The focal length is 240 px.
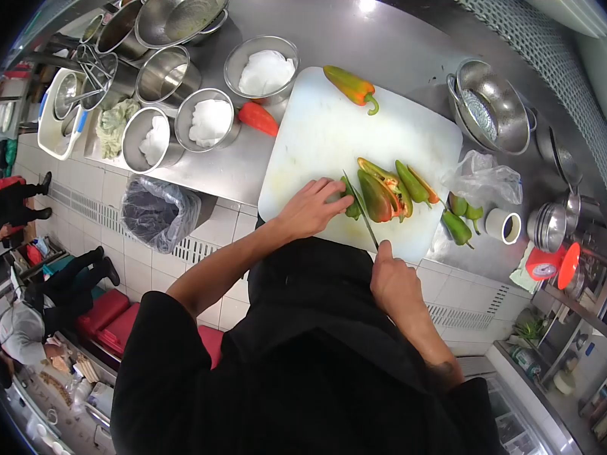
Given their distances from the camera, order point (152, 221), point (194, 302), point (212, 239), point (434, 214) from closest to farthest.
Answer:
1. point (194, 302)
2. point (434, 214)
3. point (152, 221)
4. point (212, 239)

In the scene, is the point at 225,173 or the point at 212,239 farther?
the point at 212,239

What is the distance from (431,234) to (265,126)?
0.43m

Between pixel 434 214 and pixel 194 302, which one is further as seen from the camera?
pixel 434 214

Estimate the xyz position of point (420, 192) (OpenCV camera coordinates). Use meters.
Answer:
(0.230, -0.071, 0.422)

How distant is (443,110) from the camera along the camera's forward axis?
427mm

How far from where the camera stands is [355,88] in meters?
0.37

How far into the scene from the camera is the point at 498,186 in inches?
10.69

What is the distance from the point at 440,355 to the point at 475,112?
0.53 metres

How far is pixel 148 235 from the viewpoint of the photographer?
0.88 metres

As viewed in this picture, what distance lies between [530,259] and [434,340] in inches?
24.66

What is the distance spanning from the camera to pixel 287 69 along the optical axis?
40.4 centimetres

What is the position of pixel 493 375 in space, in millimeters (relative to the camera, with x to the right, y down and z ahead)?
(1925, 1531, 1443)

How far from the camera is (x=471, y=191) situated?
0.31 m

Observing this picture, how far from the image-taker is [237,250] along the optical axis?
38.9cm

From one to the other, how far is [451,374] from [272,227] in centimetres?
40.6

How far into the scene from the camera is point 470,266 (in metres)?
0.53

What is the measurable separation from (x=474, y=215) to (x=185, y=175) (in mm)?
678

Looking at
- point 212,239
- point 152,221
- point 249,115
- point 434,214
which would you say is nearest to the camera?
point 249,115

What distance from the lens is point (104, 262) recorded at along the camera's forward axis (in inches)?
60.41

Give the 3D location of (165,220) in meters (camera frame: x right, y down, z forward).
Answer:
(-0.674, -0.040, 1.001)

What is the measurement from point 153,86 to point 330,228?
1.738ft

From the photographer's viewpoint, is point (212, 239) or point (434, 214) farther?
point (212, 239)
